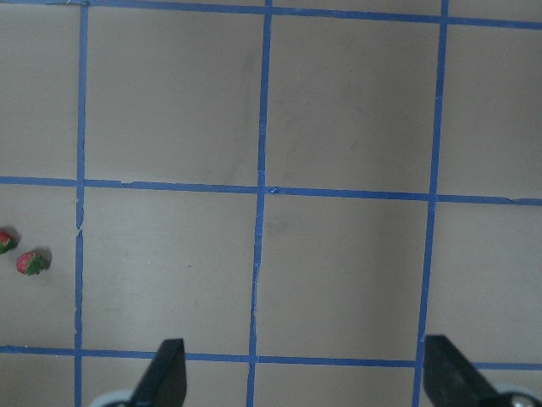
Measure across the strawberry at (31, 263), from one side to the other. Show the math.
Physical size ≈ 2.9 cm
Edge pixels: (30, 252), (32, 274)
Apparent size = √((32 − 30)² + (274 − 252)²) = 22 px
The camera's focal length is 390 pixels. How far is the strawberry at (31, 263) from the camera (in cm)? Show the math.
Distance = focal length × physical size ÷ apparent size = 390 × 2.9 ÷ 22 = 51.4 cm
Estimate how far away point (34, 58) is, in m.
0.518
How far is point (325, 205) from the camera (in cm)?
54.0
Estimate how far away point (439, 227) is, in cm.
54.5
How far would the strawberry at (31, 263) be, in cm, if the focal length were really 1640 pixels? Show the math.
Distance = focal length × physical size ÷ apparent size = 1640 × 2.9 ÷ 22 = 216.2 cm
